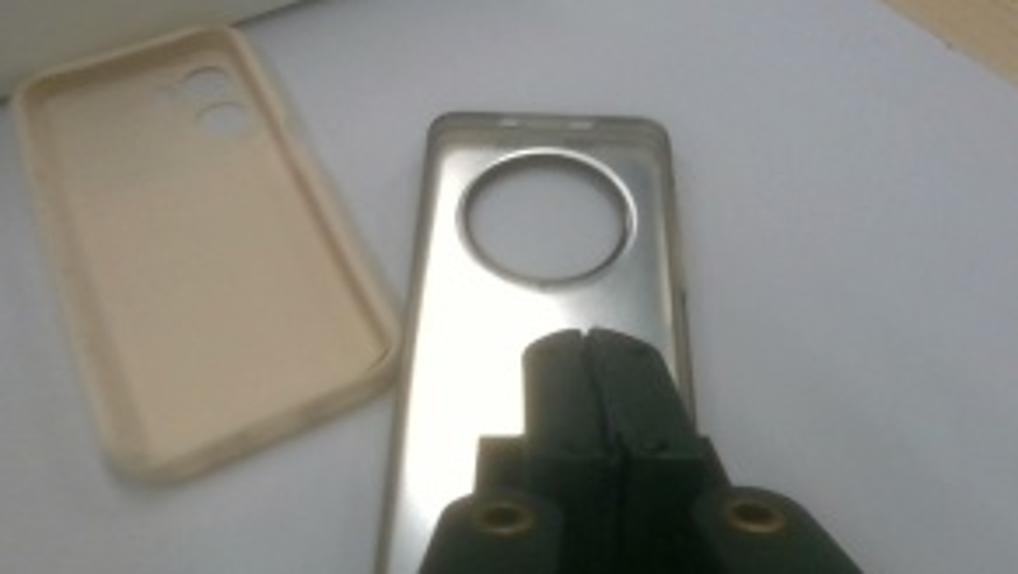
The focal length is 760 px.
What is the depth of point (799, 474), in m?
0.201
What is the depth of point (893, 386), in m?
0.216
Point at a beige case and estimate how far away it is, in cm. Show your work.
Location: (225, 302)
Edge pixels: (61, 291), (336, 208)
Apparent span = sqrt((336 - 61)^2 + (291 - 208)^2) = 287 px
Real span ≈ 8.4 cm
Distance from the camera = focal length * real span / apparent span = 760 * 8.4 / 287 = 22.2 cm
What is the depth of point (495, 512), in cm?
7.1
